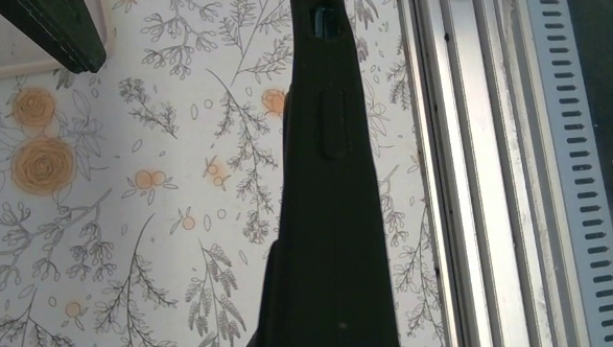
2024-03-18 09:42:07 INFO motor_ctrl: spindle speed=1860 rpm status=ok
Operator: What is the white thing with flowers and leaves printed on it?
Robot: A floral-patterned covering
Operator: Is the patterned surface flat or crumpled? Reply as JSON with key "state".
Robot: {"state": "flat"}
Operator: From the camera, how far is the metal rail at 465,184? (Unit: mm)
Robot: 344 millimetres
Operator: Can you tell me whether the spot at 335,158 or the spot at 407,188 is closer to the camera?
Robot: The spot at 335,158
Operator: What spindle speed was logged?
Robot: The logged spindle speed was 1860 rpm.
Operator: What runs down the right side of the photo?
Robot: Silver metal rails
